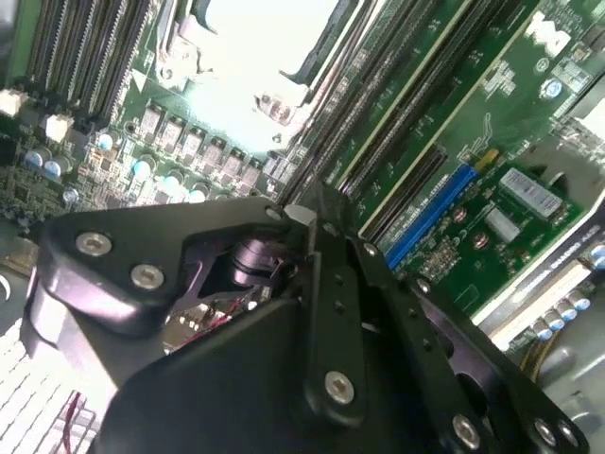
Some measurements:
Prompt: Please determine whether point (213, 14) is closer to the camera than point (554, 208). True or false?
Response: False.

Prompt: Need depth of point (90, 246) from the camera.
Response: 7.4cm.

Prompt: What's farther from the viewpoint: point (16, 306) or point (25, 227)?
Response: Point (25, 227).

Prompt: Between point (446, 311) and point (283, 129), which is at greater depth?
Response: Point (283, 129).

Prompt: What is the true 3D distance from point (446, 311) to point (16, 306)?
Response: 18.4cm.

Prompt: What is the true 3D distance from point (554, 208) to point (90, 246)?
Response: 13.8cm.

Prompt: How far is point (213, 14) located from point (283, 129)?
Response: 5.4cm.

